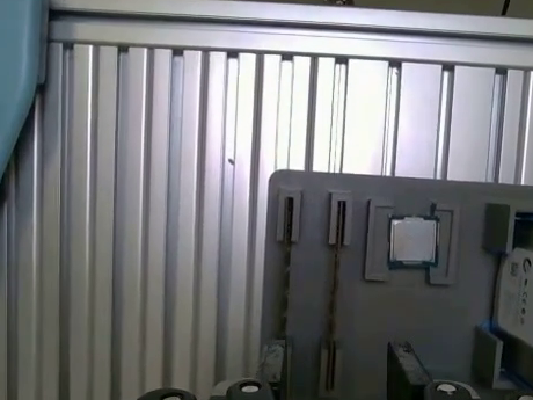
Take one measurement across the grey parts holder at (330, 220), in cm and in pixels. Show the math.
Real size ≈ 16.9 cm
Edges: (264, 301), (490, 315)
Size in the image = √((490 − 264)² + (315 − 301)²) = 226 px
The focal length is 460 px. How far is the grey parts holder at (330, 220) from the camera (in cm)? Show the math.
Distance from the camera = focal length × real size ÷ size in the image = 460 × 16.9 ÷ 226 = 34.4 cm
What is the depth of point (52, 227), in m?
0.340
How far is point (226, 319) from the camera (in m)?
0.348
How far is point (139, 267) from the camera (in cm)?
34.4
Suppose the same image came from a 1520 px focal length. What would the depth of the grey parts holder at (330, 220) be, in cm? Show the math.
Distance from the camera = focal length × real size ÷ size in the image = 1520 × 16.9 ÷ 226 = 113.7 cm
